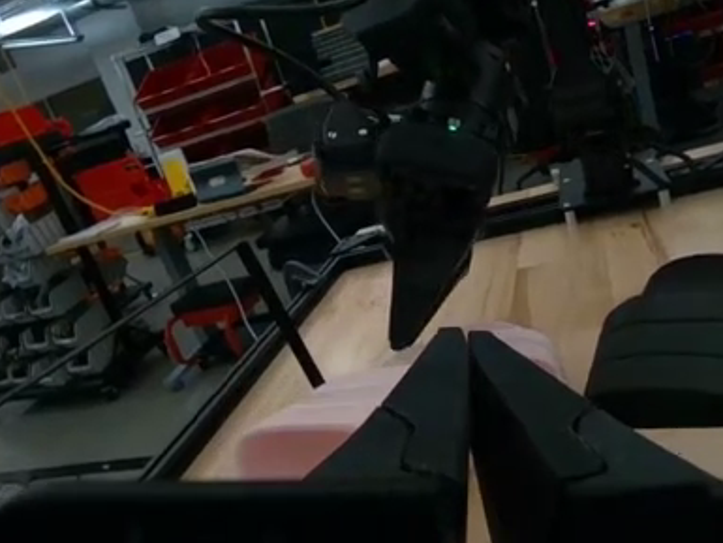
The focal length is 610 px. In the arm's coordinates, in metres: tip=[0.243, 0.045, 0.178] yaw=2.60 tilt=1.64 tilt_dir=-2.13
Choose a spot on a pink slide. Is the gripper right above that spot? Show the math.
Pink slide: at (292, 440)
Going straight down, the gripper lands: below the image
Gap right in the image ~ -0.096 m
Gap up in the image ~ 0.152 m
Image right, in the arm's axes = (cos(yaw), sin(yaw)) = (cos(2.60), sin(2.60)) = (-0.857, 0.516)
Image up, in the arm's axes = (-sin(yaw), cos(yaw)) = (-0.516, -0.857)
Move = gap right * image right + gap up * image up = -0.096 * (-0.857, 0.516) + 0.152 * (-0.516, -0.857) = (0.004, -0.180) m
New position = tip + move = (0.243, 0.045) + (0.004, -0.180) = (0.247, -0.135) m
Distance to move = sqrt(0.004**2 + (-0.180)**2) = 0.180 m
Lined up (within 0.02 m)? 0.180 >= 0.02, so no
